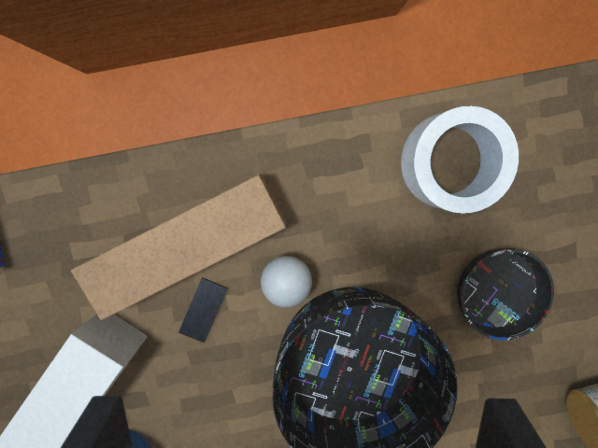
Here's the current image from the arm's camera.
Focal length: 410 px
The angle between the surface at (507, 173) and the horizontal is 0 degrees.
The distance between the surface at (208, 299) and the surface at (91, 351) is 5.1 inches.
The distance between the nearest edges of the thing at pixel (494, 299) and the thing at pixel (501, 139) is 2.3 inches.
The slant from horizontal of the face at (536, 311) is 80 degrees.
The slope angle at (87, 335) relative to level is 90 degrees.
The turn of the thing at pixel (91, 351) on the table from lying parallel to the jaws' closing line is 54 degrees.
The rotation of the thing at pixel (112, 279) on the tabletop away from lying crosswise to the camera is 27 degrees.
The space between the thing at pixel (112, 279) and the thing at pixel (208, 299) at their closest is 0.6 inches.
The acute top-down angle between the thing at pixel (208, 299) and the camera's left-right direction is 66 degrees.
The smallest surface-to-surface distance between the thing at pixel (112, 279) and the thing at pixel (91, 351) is 0.6 inches.
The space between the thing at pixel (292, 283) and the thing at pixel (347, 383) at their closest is 0.4 inches.
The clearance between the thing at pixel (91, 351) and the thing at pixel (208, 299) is 1.5 inches.
